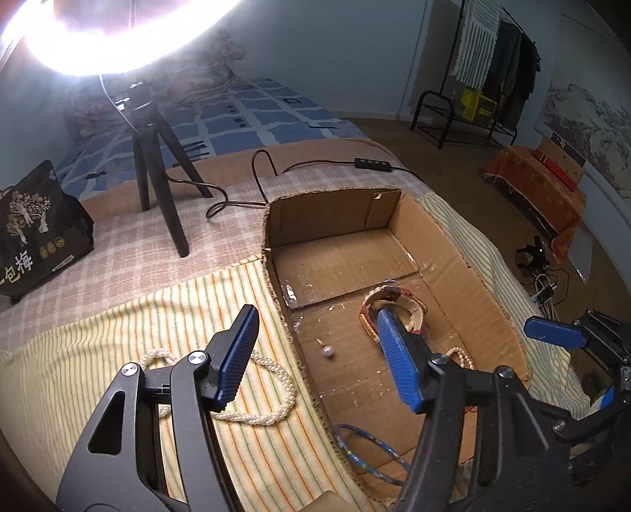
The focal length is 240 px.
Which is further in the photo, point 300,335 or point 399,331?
point 300,335

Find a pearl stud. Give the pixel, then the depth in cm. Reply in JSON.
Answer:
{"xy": [327, 351], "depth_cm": 19.3}

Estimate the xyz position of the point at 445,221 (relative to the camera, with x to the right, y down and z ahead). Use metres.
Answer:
(0.194, -0.041, 0.328)

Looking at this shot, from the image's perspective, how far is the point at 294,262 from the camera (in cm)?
24.9

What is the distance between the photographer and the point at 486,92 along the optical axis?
140.6cm

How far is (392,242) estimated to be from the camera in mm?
286

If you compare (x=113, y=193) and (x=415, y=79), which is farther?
(x=415, y=79)

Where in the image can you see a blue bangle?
(371,453)

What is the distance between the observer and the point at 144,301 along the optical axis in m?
0.194

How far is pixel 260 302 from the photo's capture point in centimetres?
22.3

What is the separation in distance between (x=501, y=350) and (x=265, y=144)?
52.7 cm

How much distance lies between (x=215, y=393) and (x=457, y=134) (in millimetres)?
2511

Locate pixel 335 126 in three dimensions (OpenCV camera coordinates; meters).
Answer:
(0.052, -0.334, 0.601)

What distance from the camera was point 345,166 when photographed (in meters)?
0.415

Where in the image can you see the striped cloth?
[99, 335]

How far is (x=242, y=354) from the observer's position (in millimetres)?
87

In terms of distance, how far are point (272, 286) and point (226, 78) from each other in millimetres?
954

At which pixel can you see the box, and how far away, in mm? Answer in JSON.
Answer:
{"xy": [398, 213], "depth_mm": 280}

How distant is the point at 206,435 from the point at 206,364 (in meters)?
0.030

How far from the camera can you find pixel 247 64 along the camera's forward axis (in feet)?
3.470

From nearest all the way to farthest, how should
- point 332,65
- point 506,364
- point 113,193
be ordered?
point 506,364 → point 113,193 → point 332,65
